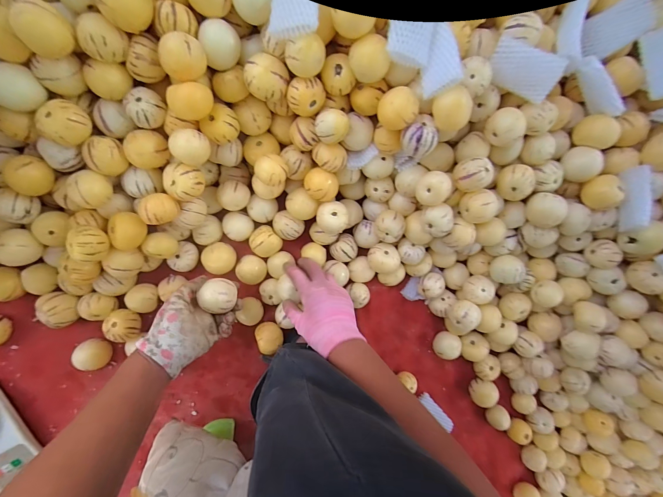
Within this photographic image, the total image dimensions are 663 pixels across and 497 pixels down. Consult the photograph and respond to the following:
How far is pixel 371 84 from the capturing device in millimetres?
393

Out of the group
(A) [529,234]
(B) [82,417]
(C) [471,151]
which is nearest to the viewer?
(B) [82,417]

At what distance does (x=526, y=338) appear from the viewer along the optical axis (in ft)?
1.857

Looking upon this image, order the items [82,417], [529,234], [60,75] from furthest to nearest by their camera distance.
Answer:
1. [529,234]
2. [60,75]
3. [82,417]

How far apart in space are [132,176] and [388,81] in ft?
1.224

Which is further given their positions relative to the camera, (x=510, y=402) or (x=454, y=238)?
(x=510, y=402)

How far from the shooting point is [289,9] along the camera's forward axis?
13.00 inches

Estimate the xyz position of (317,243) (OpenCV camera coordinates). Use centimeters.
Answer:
(-2.5, -0.9, 53.6)

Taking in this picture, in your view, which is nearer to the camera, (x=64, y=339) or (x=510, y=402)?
(x=64, y=339)

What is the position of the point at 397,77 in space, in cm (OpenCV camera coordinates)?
(8.6, -22.3, 39.5)

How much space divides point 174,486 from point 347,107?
1.798 feet

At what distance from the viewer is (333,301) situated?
431mm

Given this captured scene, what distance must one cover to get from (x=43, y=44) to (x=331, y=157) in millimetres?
333

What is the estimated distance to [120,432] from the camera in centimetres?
29.9

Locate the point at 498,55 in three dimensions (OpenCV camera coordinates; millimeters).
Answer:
(210, -243, 380)

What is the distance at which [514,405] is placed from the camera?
2.102ft

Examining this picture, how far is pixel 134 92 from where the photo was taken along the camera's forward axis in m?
0.377

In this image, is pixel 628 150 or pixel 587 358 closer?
pixel 628 150

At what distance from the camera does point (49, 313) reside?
453mm

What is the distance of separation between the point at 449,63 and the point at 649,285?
0.481m

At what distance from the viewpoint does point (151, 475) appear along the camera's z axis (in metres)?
0.403

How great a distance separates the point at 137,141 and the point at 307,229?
0.897ft

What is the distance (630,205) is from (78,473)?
2.401 feet
